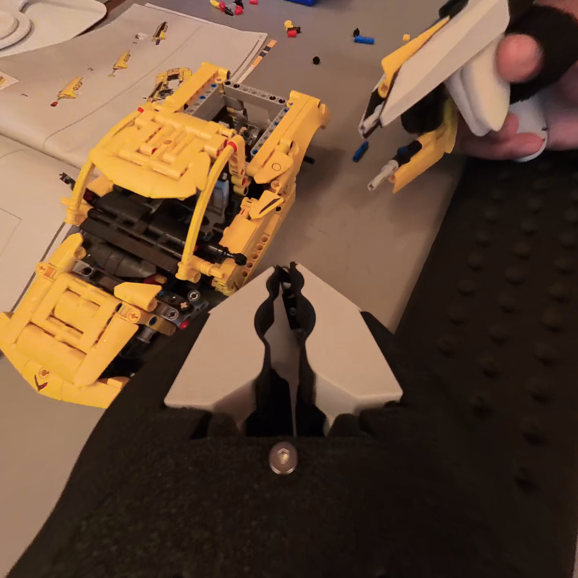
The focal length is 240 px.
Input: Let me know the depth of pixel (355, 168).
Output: Roughly 22.1 centimeters.
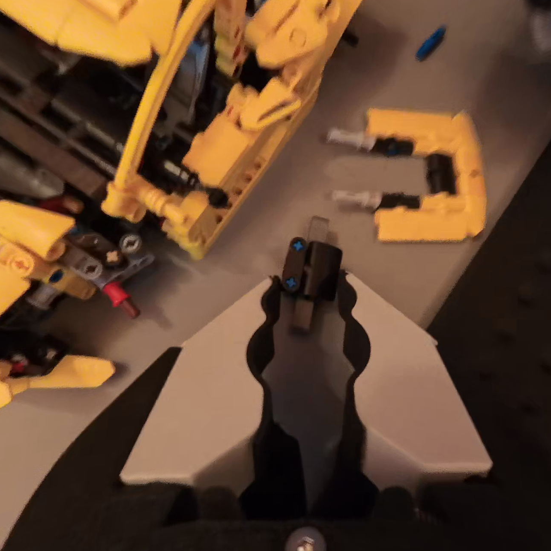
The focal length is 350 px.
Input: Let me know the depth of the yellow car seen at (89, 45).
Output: Roughly 10.9 centimeters.
